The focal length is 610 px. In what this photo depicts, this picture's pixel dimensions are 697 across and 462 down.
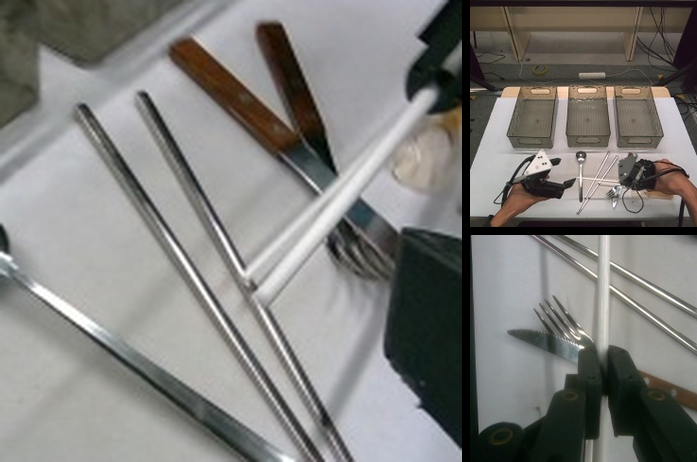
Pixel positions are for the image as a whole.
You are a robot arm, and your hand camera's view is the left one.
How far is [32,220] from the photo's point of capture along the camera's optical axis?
0.821ft

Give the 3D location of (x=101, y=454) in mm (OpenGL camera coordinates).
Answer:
(-42, -73, -194)

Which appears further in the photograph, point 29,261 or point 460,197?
point 460,197

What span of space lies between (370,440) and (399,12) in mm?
298

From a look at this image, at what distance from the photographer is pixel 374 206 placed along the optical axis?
0.969ft

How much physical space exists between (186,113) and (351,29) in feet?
0.47

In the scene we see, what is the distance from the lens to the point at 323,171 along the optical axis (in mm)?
293

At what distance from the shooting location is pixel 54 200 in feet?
0.85

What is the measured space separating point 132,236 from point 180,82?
11.3 centimetres

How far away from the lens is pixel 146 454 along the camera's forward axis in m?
0.20

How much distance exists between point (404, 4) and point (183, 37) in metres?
0.17

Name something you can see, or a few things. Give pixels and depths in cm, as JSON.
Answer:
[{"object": "metal spoon", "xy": [118, 354], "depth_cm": 20.9}]

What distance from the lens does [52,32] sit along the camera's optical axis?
32.0 cm

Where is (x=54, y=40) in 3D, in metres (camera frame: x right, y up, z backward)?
(-0.097, 0.106, -0.322)

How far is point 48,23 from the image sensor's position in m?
0.32

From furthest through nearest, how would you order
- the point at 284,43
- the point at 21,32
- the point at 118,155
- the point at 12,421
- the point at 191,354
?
the point at 284,43 → the point at 118,155 → the point at 21,32 → the point at 191,354 → the point at 12,421

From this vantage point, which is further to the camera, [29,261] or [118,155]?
[118,155]

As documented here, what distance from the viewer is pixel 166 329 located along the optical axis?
230 mm
